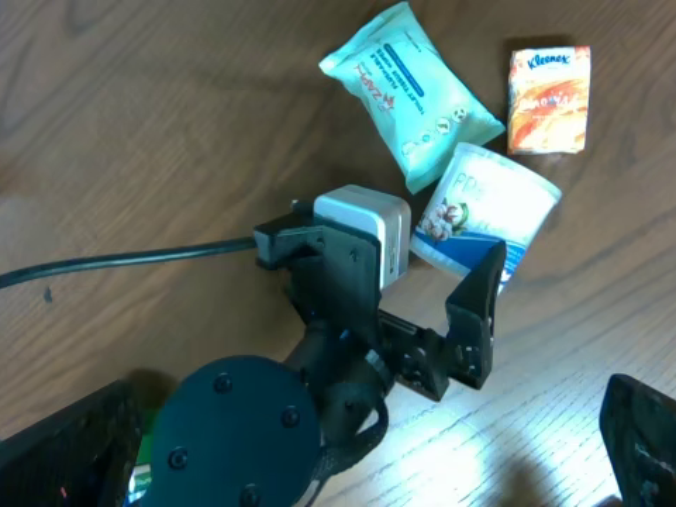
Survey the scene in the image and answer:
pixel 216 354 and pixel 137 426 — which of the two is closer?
pixel 137 426

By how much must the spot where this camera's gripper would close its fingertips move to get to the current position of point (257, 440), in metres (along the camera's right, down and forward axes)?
(-0.032, 0.028, 0.058)

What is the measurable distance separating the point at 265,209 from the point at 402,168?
0.127 m

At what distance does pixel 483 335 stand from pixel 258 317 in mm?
233

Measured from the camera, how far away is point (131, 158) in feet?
1.443

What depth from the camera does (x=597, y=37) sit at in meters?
0.332

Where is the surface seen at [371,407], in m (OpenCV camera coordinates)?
(0.017, 0.080, 0.237)

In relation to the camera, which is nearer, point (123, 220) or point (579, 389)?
point (579, 389)

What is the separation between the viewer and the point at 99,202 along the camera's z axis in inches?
17.76

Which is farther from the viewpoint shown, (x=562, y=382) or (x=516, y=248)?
(x=562, y=382)

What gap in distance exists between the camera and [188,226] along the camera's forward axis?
16.85 inches

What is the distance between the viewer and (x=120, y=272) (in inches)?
17.66

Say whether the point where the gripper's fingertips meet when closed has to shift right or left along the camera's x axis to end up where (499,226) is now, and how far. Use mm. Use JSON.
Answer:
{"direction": "right", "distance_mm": 97}

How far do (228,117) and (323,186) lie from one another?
10.8 cm

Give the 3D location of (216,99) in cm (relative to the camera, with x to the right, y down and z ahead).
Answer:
(-10.9, -13.9, 41.5)

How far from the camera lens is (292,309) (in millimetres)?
405

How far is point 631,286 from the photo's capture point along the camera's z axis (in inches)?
13.15

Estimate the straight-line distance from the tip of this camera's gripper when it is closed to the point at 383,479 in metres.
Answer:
0.338

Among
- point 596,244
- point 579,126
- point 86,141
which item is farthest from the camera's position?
point 86,141

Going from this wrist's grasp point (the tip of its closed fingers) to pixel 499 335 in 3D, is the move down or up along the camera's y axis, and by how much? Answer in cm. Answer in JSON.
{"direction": "down", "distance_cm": 3.2}

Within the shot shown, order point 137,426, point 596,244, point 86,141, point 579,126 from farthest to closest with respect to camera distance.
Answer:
point 86,141
point 596,244
point 579,126
point 137,426

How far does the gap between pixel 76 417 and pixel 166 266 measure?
0.375m

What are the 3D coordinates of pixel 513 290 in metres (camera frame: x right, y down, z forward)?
(0.140, 0.030, 0.357)

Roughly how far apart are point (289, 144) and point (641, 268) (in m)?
0.299

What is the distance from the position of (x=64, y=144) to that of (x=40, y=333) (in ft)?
0.626

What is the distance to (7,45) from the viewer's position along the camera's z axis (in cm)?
47.0

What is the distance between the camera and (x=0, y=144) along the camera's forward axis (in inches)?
18.83
